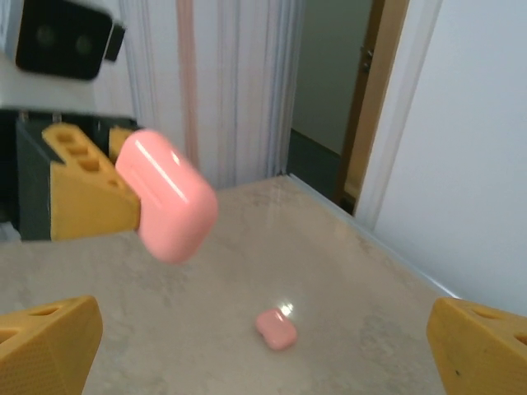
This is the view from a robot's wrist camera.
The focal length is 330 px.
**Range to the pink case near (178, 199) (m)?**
0.131m

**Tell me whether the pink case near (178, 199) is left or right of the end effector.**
left

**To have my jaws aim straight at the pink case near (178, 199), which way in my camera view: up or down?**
up

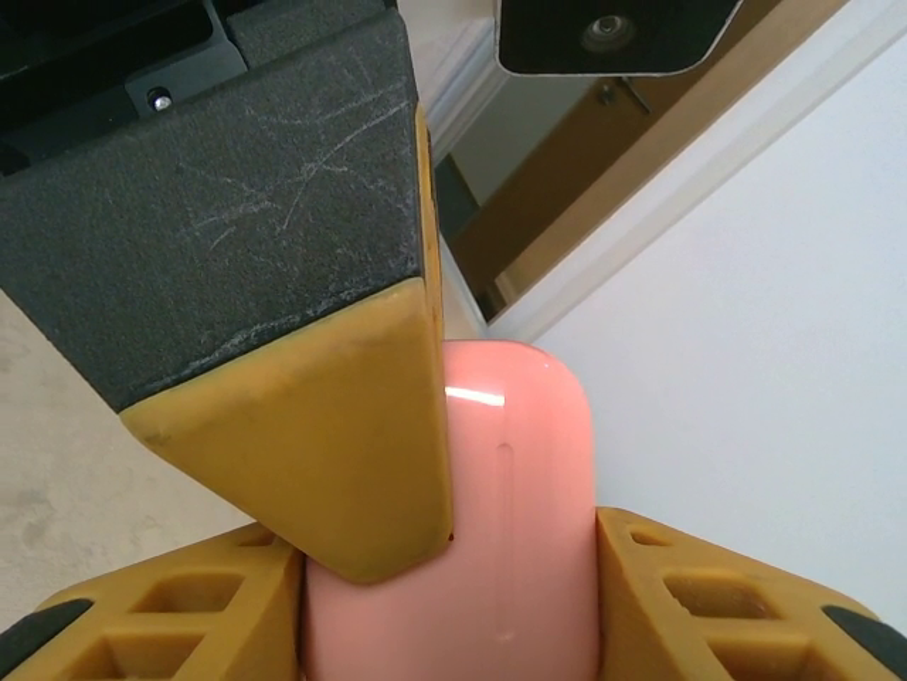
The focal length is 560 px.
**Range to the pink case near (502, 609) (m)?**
0.077m

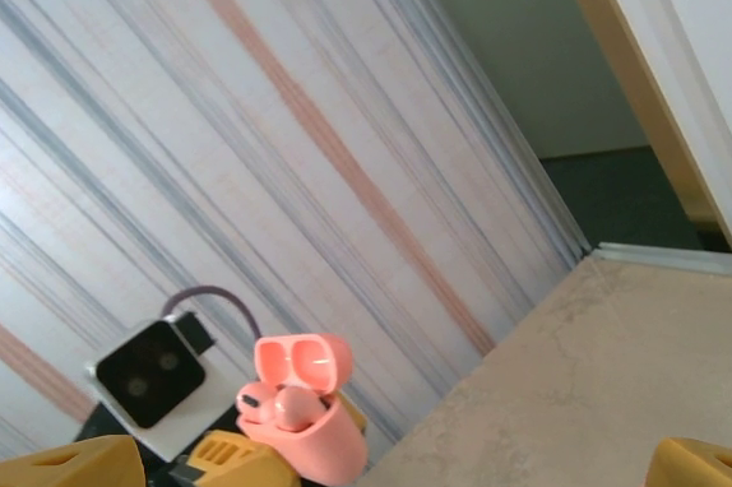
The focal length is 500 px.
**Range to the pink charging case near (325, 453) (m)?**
0.169m

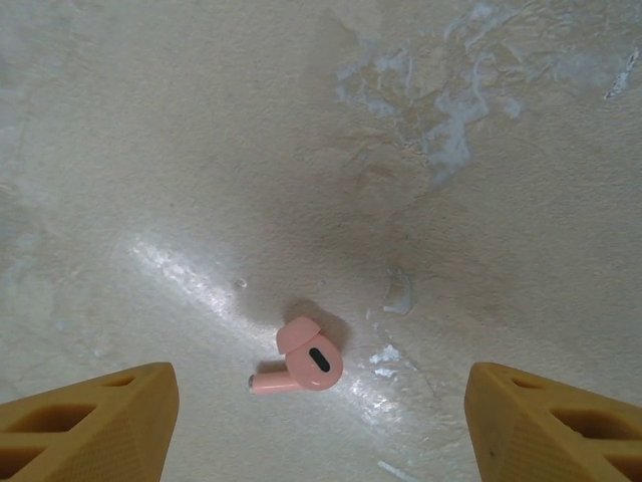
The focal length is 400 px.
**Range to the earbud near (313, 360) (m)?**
0.114m

